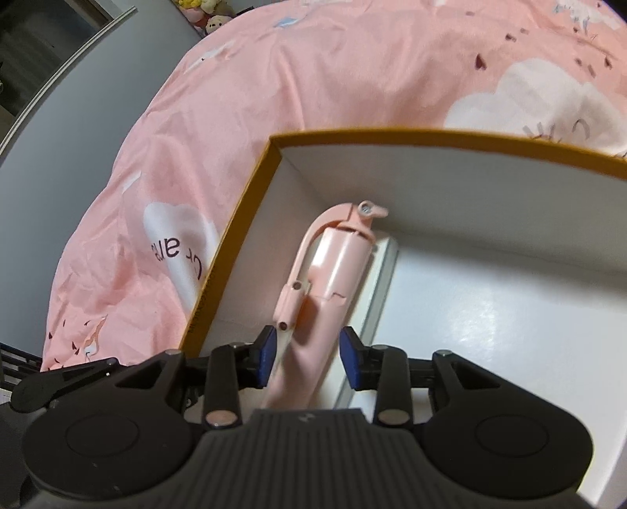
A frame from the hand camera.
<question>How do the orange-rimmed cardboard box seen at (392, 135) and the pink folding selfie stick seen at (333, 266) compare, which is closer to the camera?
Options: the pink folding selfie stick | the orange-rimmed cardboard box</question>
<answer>the orange-rimmed cardboard box</answer>
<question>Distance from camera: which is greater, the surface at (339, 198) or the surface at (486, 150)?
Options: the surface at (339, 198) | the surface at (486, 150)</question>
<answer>the surface at (339, 198)</answer>
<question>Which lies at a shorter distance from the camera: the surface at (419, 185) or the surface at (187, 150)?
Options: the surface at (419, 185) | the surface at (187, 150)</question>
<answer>the surface at (419, 185)</answer>
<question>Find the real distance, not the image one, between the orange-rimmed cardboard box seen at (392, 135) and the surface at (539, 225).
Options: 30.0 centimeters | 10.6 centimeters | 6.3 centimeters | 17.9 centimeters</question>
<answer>10.6 centimeters</answer>
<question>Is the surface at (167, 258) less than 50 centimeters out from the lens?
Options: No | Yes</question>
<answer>Yes</answer>
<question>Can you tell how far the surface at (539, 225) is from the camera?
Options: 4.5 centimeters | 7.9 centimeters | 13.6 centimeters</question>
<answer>13.6 centimeters</answer>
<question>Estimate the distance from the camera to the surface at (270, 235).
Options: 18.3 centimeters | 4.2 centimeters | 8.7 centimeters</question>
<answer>18.3 centimeters</answer>
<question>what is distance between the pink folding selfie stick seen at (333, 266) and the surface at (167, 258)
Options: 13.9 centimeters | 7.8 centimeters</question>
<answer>13.9 centimeters</answer>
